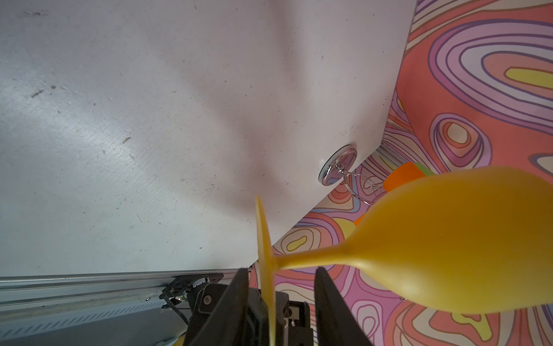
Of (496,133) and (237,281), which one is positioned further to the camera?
(496,133)

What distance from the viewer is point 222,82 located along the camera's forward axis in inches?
9.26

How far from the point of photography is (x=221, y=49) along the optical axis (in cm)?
21.1

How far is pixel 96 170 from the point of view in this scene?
217 mm

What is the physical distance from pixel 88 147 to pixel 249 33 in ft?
0.66

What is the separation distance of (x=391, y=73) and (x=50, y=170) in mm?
607

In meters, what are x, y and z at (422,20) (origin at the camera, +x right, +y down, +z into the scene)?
(0.306, -0.298, 0.399)

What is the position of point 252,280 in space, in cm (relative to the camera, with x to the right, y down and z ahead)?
(-9.7, 42.0, 82.1)

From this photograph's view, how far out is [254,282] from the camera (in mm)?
816

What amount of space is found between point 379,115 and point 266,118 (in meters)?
0.43

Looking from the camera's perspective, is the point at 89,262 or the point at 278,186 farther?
the point at 278,186

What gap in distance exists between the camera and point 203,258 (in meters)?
0.50

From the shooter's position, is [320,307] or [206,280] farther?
[206,280]

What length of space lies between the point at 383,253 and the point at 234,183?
0.31 metres

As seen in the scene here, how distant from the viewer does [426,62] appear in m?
0.45

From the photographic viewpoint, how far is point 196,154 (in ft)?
0.92

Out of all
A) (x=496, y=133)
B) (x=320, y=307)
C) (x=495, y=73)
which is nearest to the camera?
(x=320, y=307)

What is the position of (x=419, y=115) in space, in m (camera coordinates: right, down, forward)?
(0.426, -0.159, 0.570)

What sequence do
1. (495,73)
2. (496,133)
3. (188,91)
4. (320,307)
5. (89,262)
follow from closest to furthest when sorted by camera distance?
(320,307) < (188,91) < (89,262) < (495,73) < (496,133)

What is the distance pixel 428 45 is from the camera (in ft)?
1.38

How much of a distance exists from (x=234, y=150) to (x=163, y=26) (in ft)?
0.57

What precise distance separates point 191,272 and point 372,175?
737mm

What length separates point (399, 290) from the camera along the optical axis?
0.10 meters
